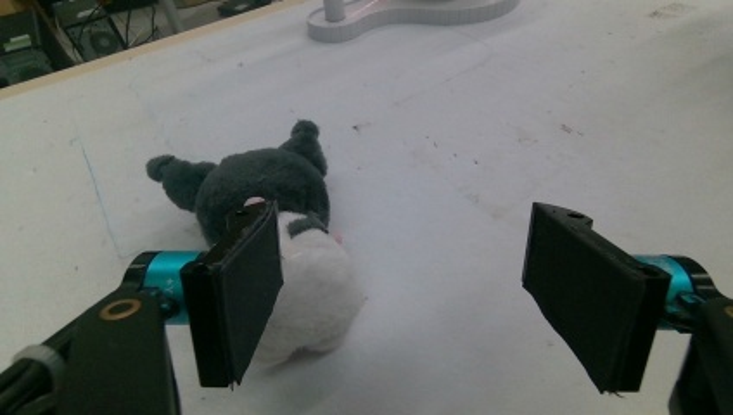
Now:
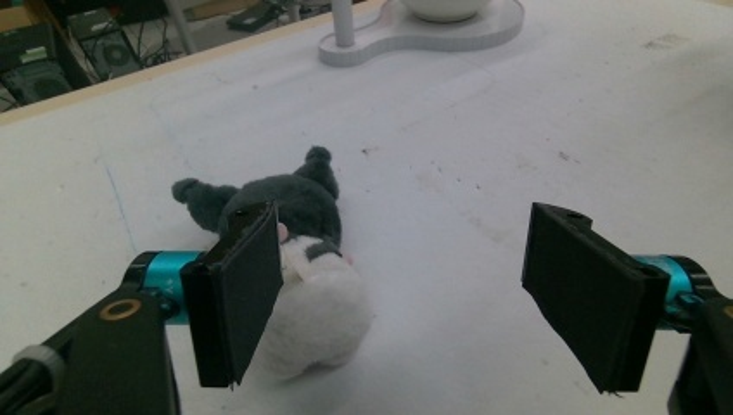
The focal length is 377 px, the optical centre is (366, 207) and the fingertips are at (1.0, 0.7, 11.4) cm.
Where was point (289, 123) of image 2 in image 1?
[276, 100]
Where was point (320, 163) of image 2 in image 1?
[307, 137]
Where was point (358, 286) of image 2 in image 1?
[347, 265]
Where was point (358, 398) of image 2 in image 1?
[349, 386]
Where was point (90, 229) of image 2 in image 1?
[64, 213]
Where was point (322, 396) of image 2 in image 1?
[310, 385]
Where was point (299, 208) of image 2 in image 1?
[282, 182]
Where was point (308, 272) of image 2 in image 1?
[290, 249]
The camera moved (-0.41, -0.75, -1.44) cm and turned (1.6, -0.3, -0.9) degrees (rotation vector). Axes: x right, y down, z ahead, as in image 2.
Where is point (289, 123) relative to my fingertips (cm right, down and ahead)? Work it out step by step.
Match in image 1: (276, 100)
Lens distortion: small
Corrected for the turn = (276, 100) rotated by (-1.6, 0.3, 0.9) degrees = (280, 110)
Parallax in y = 110 - 123 = -13 px
Pixels from centre = 110 - 207 = -97 px
Depth = (focal length × move down - pixels from centre × move ahead) / parallax = (377 × (-0.75) - (-97) × (-1.44)) / (-13) = (-282.75 - 139.68) / (-13) = -422.43 / (-13) = 32.5 cm
Right of the camera = (x - centre x) × depth / focal length = (289 - 366) × 32.5 / 377 = -6.6 cm
Down from the camera = (y - centre y) × depth / focal length = (123 - 207) × 32.5 / 377 = -7.2 cm
From the fingertips = (right, down, depth) - fingertips = (-6.6, -7.2, 32.5) - (1.0, 0.7, 11.4) = (-7.6, -7.9, 21.1) cm
Would closing now pinch that exact spot? no
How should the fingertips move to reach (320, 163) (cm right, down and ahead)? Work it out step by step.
Match in image 1: (307, 137)
Lens distortion: small
Corrected for the turn = (307, 137) rotated by (-1.6, 0.3, 0.9) degrees = (310, 147)
Parallax in y = 147 - 163 = -16 px
Pixels from centre = 147 - 207 = -60 px
Depth = (focal length × move down - pixels from centre × move ahead) / parallax = (377 × (-0.75) - (-60) × (-1.44)) / (-16) = (-282.75 - 86.4) / (-16) = -369.15 / (-16) = 23.1 cm
Right of the camera = (x - centre x) × depth / focal length = (320 - 366) × 23.1 / 377 = -2.8 cm
Down from the camera = (y - centre y) × depth / focal length = (163 - 207) × 23.1 / 377 = -2.7 cm
From the fingertips = (right, down, depth) - fingertips = (-2.8, -2.7, 23.1) - (1.0, 0.7, 11.4) = (-3.8, -3.4, 11.7) cm
Would closing now pinch that exact spot? no
